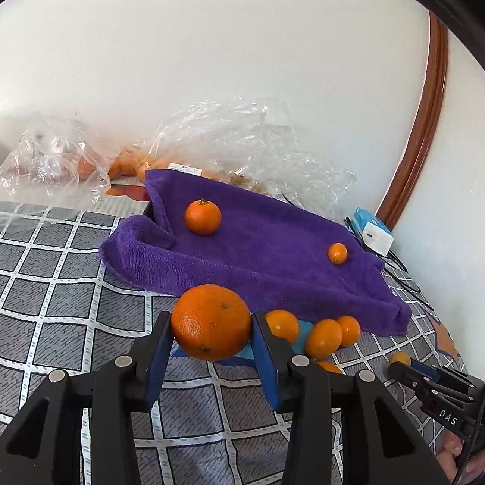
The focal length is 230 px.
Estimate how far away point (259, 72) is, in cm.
34.5
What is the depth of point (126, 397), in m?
0.06
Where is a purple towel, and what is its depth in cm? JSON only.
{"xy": [267, 250], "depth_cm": 28.3}
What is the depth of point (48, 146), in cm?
23.4
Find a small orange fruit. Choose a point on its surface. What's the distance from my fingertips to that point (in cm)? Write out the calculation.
Where the fingertips would meet: at (210, 318), depth: about 13.1 cm
Small orange fruit: at (203, 216), depth: about 24.9 cm
Forward = object depth - fingertip depth = 24.9 - 13.1 = 11.8 cm
Right of the fingertips: about -0.8 cm
Down from the fingertips: about -8.1 cm
Distance = sqrt(forward^2 + right^2 + down^2) = sqrt(11.8^2 + (-0.8)^2 + (-8.1)^2) = 14.3 cm
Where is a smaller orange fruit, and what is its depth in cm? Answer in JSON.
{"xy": [350, 327], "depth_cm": 18.3}
